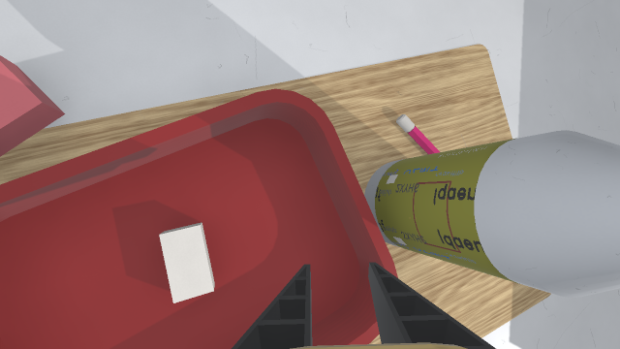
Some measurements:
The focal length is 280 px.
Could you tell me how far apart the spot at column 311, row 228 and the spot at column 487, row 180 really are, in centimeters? 10 cm
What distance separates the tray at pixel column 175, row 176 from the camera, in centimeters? 16 cm
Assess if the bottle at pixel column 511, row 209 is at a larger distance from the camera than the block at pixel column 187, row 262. no
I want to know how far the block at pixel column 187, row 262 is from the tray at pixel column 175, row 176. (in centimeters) 5 cm
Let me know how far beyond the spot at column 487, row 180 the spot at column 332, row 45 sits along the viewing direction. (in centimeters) 9 cm
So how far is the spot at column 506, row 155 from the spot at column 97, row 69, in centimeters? 20 cm
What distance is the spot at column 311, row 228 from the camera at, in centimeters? 18 cm
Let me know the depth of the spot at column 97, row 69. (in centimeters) 16 cm
